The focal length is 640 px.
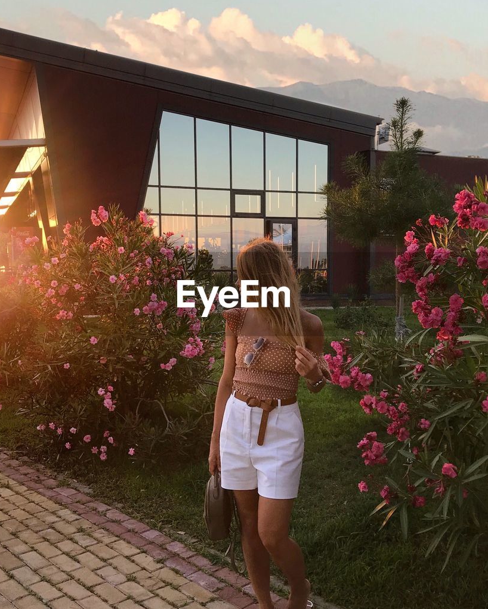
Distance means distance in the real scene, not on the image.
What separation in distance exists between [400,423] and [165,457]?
3.02 m

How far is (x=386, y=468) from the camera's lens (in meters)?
5.63

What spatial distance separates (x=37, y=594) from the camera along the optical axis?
12.0ft

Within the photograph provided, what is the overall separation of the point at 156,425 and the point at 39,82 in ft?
47.0

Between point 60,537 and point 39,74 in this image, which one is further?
point 39,74

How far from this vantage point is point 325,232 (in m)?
24.1

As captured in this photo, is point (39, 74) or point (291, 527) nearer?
point (291, 527)

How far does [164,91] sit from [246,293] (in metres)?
18.1

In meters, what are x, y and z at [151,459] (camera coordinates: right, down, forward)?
(-0.81, 1.36, 5.68)

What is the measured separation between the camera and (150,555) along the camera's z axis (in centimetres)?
412

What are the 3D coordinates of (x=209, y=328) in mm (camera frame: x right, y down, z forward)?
(-336, 230, 6312)

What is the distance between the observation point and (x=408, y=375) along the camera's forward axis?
3.35m

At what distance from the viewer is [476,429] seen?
3.09 m

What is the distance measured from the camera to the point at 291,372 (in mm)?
2950

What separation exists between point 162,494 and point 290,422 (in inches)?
103

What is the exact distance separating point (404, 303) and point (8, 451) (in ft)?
34.1

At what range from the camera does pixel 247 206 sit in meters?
22.4

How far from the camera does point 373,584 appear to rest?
3.65 m

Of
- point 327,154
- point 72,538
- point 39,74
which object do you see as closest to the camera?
point 72,538

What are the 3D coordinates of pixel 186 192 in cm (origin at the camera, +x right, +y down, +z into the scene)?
(-188, -368, 2101)

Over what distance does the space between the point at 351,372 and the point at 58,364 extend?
328cm

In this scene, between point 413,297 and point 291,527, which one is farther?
point 413,297

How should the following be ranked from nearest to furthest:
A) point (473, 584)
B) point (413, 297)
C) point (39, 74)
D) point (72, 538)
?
point (473, 584), point (72, 538), point (413, 297), point (39, 74)
